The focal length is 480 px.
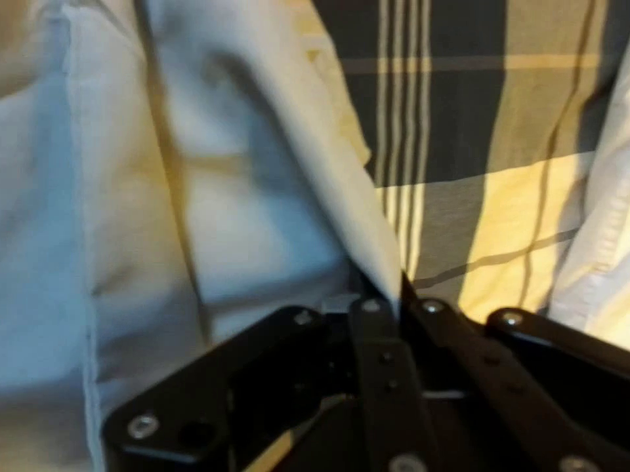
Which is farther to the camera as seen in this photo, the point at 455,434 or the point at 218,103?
the point at 218,103

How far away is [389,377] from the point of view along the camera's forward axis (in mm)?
93

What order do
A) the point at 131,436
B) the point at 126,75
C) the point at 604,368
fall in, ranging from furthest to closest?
the point at 126,75 > the point at 604,368 > the point at 131,436

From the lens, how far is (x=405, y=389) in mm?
90

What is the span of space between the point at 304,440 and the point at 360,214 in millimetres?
72

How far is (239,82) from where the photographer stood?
0.15 metres

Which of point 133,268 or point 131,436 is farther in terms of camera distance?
point 133,268

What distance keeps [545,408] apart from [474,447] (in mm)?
14

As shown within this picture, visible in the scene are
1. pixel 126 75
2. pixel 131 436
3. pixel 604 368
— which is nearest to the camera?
pixel 131 436

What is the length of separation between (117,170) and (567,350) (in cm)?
13.4

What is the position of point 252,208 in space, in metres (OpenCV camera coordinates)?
(-0.021, -0.010, 0.163)

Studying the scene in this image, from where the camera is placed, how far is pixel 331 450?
3.26 inches

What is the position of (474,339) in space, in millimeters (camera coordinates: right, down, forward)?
(35, 23, 108)

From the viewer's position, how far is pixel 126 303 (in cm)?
15.5

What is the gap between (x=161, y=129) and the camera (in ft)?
0.51

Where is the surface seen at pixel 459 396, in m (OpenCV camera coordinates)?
(0.029, 0.032, 0.098)

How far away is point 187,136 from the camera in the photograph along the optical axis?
157mm

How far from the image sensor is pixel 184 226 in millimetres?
163

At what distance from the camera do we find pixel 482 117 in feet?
1.02

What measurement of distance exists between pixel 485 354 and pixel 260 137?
9.5 centimetres

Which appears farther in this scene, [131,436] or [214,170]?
[214,170]

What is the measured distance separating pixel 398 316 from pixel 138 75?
10.8 centimetres

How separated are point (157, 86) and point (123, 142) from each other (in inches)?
0.84
